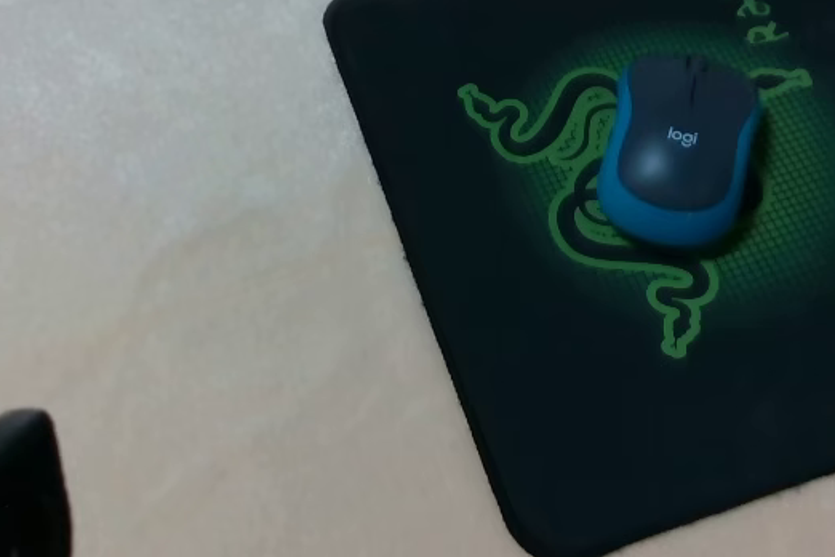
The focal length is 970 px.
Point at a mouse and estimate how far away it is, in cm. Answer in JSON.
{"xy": [675, 160], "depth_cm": 36.7}
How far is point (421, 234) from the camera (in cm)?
39.4
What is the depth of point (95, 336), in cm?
37.6
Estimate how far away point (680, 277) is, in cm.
38.0
